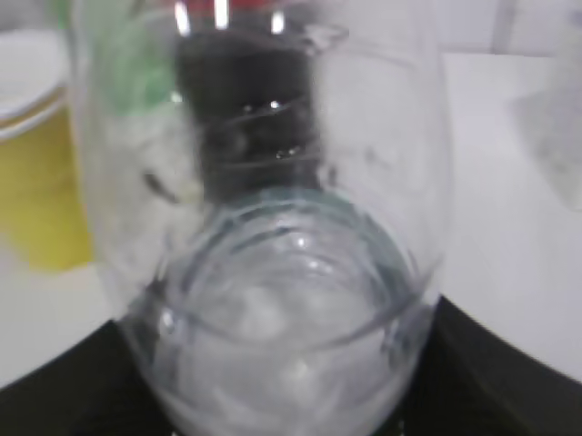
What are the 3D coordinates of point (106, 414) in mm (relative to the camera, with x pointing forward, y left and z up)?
(60, 25, -29)

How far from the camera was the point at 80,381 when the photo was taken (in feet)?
0.22

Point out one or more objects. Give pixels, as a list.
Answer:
- bottle [283,273]

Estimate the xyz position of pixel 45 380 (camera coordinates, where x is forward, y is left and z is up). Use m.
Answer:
(0.069, 0.038, -0.027)

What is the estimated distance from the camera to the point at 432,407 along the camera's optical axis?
7.6 cm

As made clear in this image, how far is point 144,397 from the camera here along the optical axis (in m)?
0.07

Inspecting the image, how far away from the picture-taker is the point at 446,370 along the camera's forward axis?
0.236ft

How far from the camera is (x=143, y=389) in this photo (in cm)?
7.4

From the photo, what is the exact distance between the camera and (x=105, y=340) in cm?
8.1

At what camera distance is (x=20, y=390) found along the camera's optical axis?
0.07m

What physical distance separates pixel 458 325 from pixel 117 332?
6.4cm

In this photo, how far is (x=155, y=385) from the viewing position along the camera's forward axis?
3.20 inches

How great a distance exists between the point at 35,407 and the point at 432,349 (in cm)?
6.2

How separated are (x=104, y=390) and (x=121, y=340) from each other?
0.65 inches
